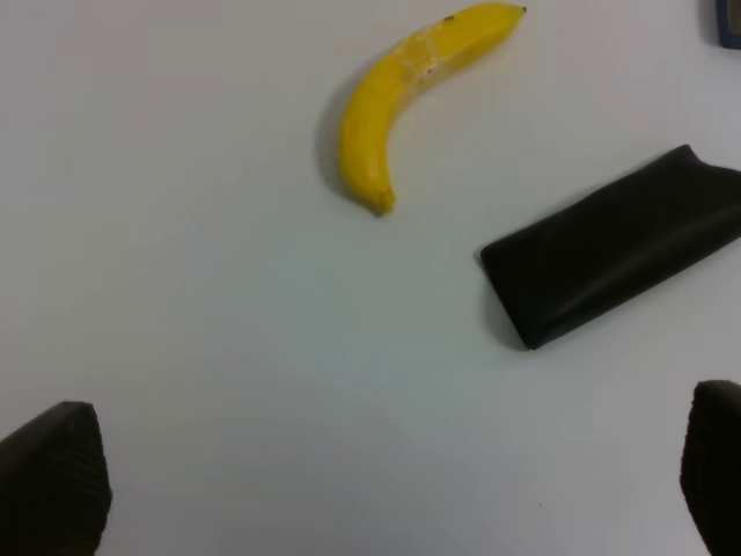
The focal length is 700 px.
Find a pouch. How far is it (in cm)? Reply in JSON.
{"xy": [562, 271], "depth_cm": 40.3}
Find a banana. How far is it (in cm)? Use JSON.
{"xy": [459, 39], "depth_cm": 46.4}
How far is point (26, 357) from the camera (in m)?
0.400
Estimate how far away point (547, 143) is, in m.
0.468
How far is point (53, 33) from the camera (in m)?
0.489
